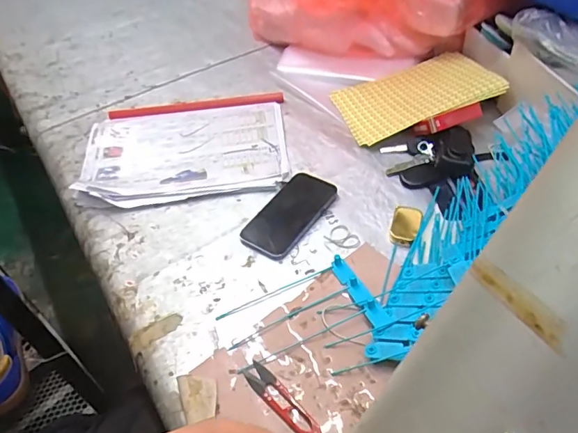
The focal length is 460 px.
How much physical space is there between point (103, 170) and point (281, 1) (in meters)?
0.472

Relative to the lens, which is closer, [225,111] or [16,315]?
[16,315]

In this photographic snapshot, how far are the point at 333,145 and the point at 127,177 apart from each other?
1.060ft

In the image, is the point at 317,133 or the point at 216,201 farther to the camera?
the point at 317,133

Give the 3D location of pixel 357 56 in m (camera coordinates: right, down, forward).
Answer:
(0.136, -0.316, 0.916)

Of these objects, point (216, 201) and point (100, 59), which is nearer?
point (216, 201)

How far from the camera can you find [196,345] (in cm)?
50.7

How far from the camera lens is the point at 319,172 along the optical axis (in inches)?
27.25

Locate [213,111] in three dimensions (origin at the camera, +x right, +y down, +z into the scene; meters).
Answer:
(-0.132, -0.184, 0.811)

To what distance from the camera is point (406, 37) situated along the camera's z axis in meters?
0.857

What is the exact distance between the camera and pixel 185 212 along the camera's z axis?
65.4 centimetres

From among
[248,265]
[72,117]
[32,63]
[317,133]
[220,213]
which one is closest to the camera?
[248,265]

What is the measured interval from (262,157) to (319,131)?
118 mm

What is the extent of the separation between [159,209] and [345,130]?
1.065 ft

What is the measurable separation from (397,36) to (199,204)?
1.626ft

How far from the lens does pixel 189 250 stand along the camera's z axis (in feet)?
1.966

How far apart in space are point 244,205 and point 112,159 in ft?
0.824

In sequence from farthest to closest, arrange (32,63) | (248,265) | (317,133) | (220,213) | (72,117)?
(32,63)
(72,117)
(317,133)
(220,213)
(248,265)

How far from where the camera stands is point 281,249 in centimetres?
59.1

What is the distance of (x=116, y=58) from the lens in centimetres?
100.6

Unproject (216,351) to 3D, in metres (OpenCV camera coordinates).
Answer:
(-0.078, 0.145, 0.497)

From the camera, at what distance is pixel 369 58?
35.83 inches

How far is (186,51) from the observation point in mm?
1029
